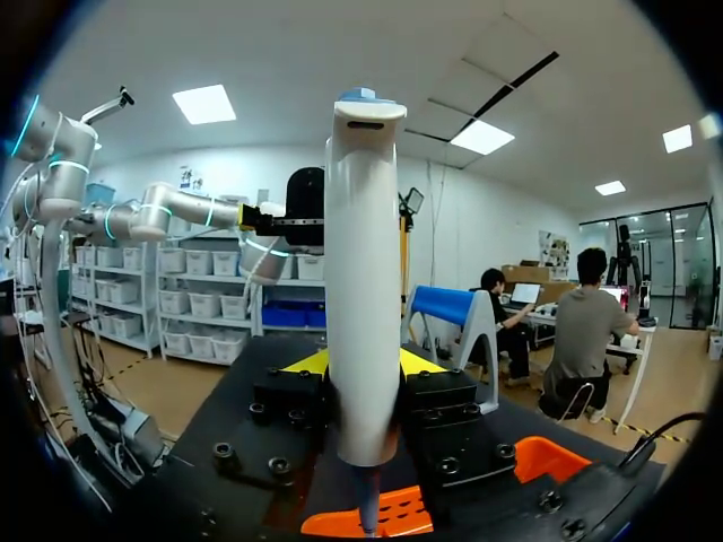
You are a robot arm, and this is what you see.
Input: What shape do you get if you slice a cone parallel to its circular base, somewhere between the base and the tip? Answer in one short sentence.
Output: The slice is a circle.
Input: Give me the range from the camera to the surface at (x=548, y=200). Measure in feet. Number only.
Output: 12.2
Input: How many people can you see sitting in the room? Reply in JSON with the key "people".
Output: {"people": 2}
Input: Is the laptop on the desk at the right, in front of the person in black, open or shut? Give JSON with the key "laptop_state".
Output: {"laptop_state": "open"}
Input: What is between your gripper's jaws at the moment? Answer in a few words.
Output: A long white object with a bluish tip
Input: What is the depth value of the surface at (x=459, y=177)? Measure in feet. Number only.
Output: 10.4
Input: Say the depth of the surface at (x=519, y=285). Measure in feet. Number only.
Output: 6.9
